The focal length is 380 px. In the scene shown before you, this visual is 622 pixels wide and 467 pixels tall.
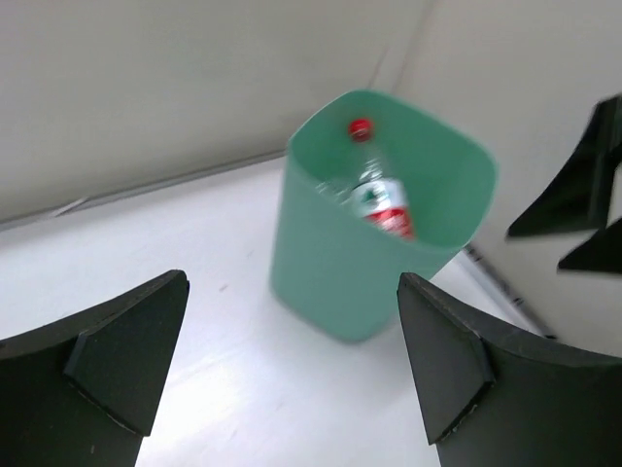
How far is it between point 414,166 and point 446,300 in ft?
1.417

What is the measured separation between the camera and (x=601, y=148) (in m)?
0.267

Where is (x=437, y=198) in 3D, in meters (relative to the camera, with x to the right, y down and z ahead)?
(0.181, -0.051, 0.512)

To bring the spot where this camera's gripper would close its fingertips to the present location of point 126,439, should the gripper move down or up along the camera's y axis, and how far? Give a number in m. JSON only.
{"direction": "down", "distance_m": 0.038}

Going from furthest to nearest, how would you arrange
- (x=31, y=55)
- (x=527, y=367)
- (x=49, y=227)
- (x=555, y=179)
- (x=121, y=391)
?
(x=49, y=227) > (x=31, y=55) > (x=555, y=179) > (x=121, y=391) > (x=527, y=367)

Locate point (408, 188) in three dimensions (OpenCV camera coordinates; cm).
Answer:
(14.7, -6.8, 53.4)

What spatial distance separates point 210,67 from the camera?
1.806 ft

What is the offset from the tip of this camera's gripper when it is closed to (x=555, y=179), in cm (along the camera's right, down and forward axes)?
(20.2, -6.2, 14.6)

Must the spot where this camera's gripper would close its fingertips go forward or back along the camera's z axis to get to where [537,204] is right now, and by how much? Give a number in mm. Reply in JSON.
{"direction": "forward", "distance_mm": 155}

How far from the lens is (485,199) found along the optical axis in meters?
0.419

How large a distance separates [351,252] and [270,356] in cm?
21.8

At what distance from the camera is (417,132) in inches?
19.04

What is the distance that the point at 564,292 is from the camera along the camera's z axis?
0.639 m

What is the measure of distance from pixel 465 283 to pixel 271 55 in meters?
0.491

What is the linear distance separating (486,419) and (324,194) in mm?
282

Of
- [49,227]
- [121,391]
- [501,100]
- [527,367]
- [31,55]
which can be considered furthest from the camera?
[501,100]

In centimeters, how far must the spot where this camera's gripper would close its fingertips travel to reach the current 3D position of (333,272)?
26.3

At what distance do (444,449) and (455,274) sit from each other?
23.81 inches

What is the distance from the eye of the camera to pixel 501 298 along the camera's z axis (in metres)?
0.649

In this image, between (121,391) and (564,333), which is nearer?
(121,391)

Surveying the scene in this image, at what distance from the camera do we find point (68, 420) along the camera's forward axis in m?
0.078

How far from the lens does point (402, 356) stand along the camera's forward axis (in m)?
0.548

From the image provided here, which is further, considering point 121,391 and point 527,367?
point 121,391

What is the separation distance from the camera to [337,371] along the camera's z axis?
51.6cm

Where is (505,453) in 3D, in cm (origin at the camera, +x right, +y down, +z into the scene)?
(3.8, 4.1, 7.1)

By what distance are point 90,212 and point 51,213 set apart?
2.09 inches

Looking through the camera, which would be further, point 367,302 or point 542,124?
point 542,124
